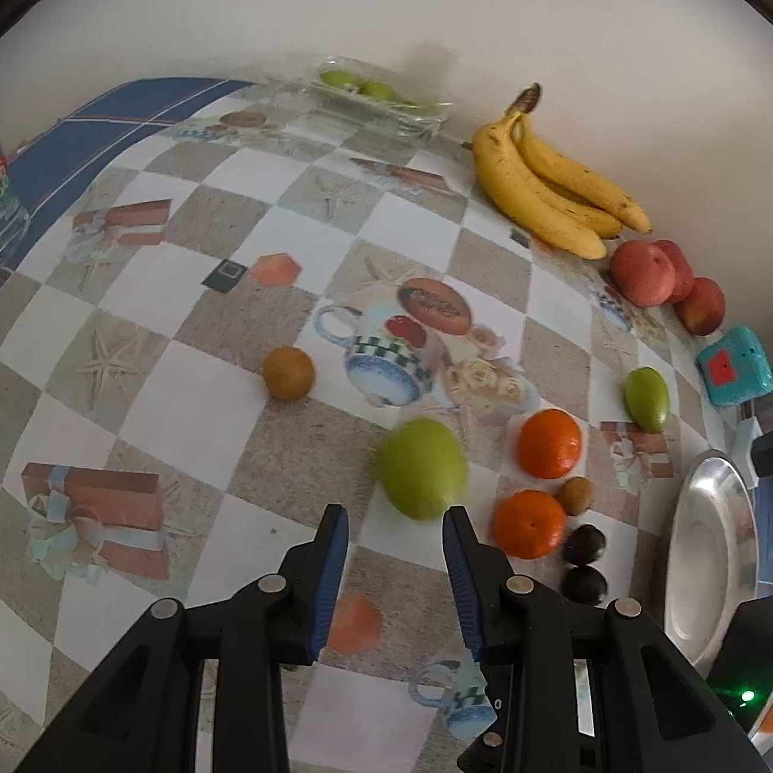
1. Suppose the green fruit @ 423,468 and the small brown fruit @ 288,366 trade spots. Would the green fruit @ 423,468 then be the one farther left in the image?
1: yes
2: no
1
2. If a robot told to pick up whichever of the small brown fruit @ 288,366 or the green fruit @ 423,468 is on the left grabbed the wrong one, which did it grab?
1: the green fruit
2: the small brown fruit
1
